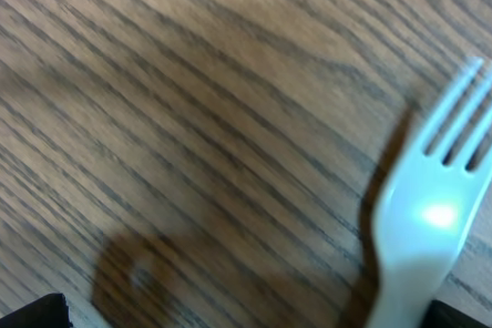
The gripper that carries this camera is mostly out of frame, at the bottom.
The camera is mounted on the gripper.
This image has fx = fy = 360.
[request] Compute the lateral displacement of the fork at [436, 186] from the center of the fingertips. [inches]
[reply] 2.0 in right
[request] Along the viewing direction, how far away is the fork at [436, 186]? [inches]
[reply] approximately 3.8 in
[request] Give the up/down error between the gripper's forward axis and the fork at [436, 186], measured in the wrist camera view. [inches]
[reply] 1.2 in up
